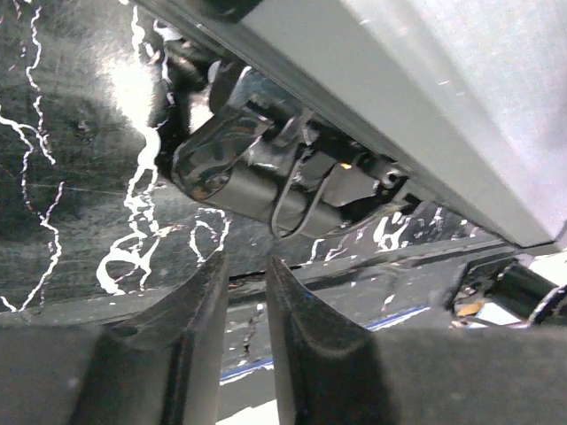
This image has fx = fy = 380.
> Which sits further from the lens, the spot at pixel [40, 251] or the spot at pixel [561, 271]?
the spot at pixel [561, 271]
> Range to the spot at pixel [156, 52]? No need to be exact. Don't use digits.
one hundred forty-six millimetres
> What is the distance between the camera and the spot at pixel [139, 122]? No need to be exact. Don't use digits.
one hundred fifty-five millimetres
> What's the z-distance of the spot at pixel [204, 386] from the camera? No need to be exact. Don't use digits.
sixty-six millimetres
> The spot at pixel [160, 36] and the spot at pixel [345, 44]: which one is nearer to the camera?
the spot at pixel [345, 44]
> Distance, the spot at pixel [139, 122] to the spot at pixel [156, 52]? No need to be exact. Don't use digits.
twenty-nine millimetres
> Not the pixel distance, the real one: how far is the spot at pixel [40, 251] from the spot at pixel [204, 386]? No need to be exact. Don't use digits.
one hundred twenty-seven millimetres
